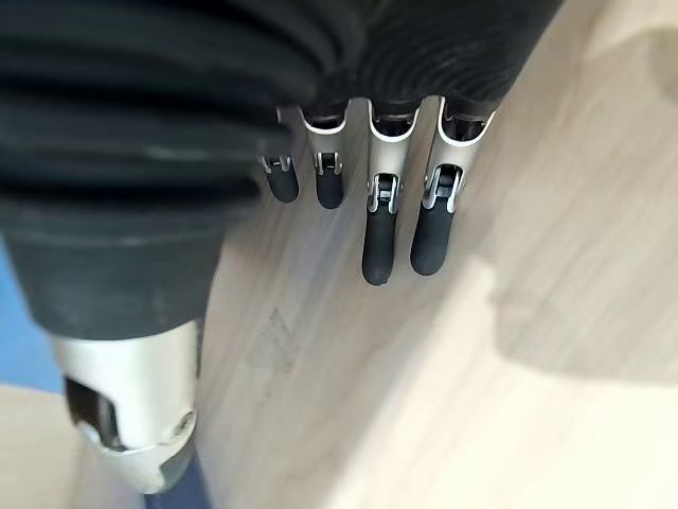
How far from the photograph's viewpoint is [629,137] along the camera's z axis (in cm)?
10.9

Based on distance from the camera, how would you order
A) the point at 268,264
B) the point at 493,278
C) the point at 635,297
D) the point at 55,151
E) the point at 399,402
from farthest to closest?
the point at 268,264 → the point at 399,402 → the point at 493,278 → the point at 635,297 → the point at 55,151

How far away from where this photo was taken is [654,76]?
0.106 meters

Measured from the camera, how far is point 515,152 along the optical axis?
0.133 m

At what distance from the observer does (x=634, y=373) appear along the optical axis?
101 millimetres

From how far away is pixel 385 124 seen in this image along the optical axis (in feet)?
0.381

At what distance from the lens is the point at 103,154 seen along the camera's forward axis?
4.1cm

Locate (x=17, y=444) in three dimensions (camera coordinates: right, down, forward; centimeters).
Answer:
(-27.3, 15.5, 29.2)

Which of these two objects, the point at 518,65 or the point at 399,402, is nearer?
the point at 518,65

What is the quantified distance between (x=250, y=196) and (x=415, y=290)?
0.110 m

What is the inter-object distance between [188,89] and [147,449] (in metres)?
0.089

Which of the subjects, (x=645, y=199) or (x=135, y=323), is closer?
(x=135, y=323)

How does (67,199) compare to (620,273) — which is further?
(620,273)

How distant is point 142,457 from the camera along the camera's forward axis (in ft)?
0.293

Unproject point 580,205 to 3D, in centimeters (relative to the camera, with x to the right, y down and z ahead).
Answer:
(8.9, -2.3, 11.6)

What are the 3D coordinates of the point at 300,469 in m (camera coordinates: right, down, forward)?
(-0.013, 0.116, 0.195)

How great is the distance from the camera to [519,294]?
126 mm

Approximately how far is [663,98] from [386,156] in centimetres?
8.9

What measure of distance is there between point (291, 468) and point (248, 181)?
0.192 metres

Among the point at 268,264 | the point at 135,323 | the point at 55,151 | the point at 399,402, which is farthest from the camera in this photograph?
the point at 268,264

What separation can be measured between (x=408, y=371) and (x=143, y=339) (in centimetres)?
11.9

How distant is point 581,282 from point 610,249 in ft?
0.044

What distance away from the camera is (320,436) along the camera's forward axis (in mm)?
188
